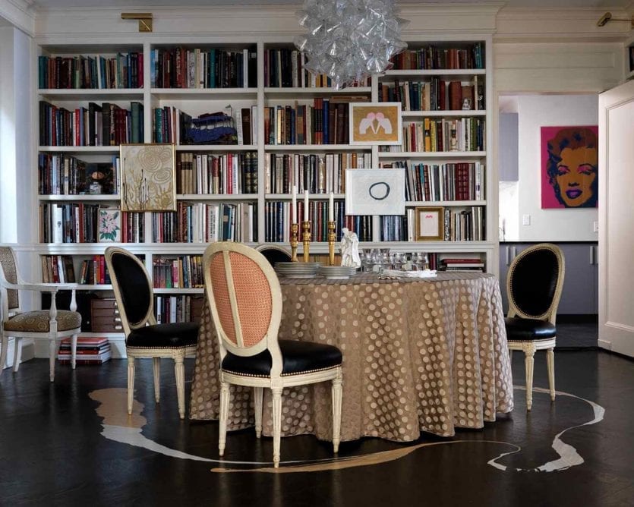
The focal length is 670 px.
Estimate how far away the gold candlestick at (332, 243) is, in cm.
364.1
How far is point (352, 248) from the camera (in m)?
3.779
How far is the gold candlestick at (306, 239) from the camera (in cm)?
374.4
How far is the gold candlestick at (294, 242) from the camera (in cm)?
373.2
